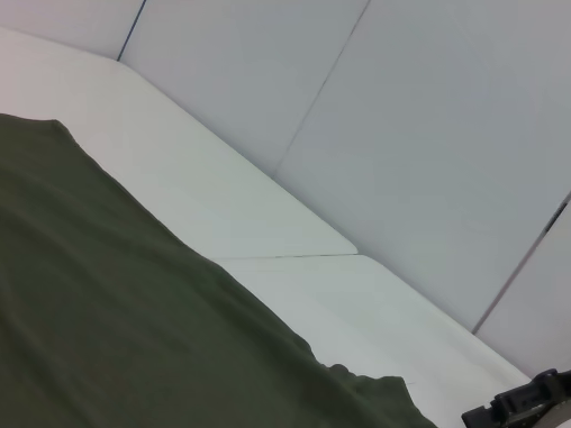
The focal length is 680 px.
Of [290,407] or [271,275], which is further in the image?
[271,275]

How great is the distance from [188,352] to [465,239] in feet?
1.569

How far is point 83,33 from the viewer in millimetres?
1094

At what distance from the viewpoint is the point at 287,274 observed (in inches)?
28.44

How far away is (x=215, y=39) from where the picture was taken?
3.529ft

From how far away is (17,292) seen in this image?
454 mm

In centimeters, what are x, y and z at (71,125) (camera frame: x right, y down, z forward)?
(-24.4, -10.2, 78.8)

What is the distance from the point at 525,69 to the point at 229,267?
43.9 centimetres

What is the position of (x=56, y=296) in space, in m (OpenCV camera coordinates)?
(-0.156, 0.056, 0.473)

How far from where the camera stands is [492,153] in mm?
843

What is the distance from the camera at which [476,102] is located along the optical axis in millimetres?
853

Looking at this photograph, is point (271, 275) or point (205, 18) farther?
point (205, 18)

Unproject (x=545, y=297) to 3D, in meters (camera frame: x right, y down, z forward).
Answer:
(0.307, 0.098, 0.810)

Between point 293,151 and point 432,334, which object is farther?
point 293,151

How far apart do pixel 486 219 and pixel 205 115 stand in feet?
1.567

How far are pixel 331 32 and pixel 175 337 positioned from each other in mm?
596

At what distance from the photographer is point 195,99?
110.2cm

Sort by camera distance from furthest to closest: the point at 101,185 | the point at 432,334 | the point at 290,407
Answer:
the point at 432,334, the point at 101,185, the point at 290,407

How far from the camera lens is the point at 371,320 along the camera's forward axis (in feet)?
2.381

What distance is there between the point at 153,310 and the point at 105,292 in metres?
0.038

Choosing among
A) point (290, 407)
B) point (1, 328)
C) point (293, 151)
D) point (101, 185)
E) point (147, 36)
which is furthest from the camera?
point (147, 36)

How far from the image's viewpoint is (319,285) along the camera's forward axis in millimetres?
742

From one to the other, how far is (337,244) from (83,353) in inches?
20.25
